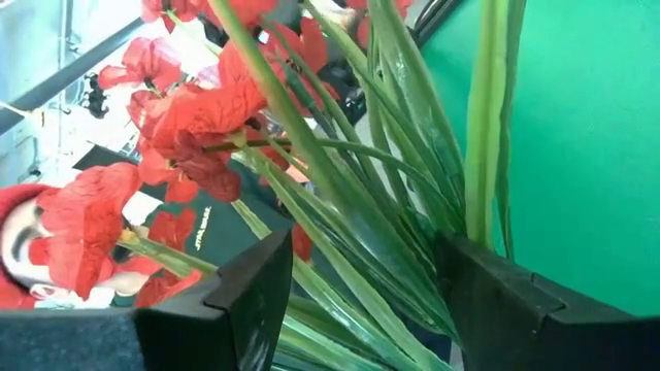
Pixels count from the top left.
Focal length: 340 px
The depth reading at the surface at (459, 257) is 3 inches.
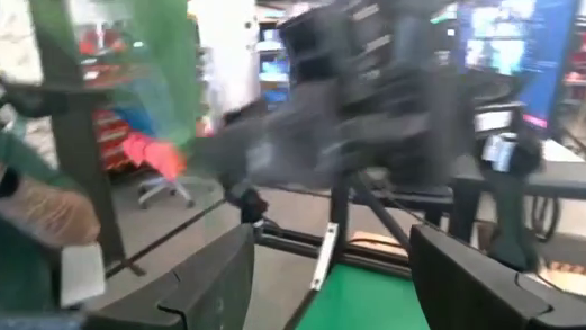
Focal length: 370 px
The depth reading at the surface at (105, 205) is 85 inches.
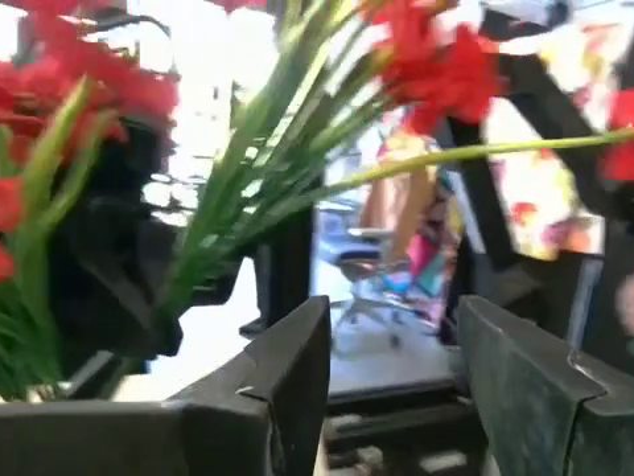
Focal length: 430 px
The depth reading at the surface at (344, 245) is 101 inches.
